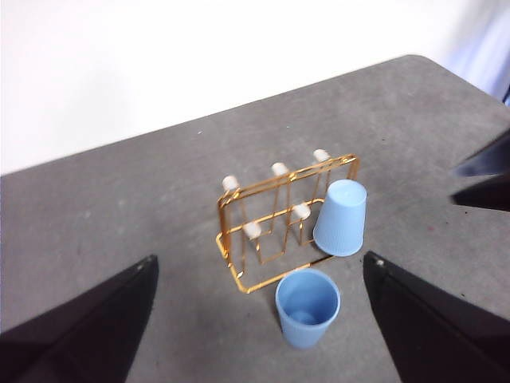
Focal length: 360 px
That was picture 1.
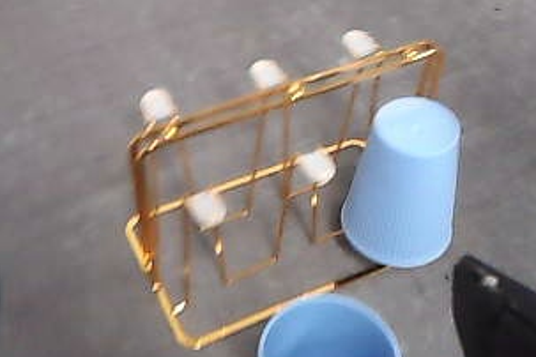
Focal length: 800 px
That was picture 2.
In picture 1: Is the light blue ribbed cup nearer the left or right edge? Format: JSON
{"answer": "right"}
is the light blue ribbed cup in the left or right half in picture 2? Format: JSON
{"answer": "right"}
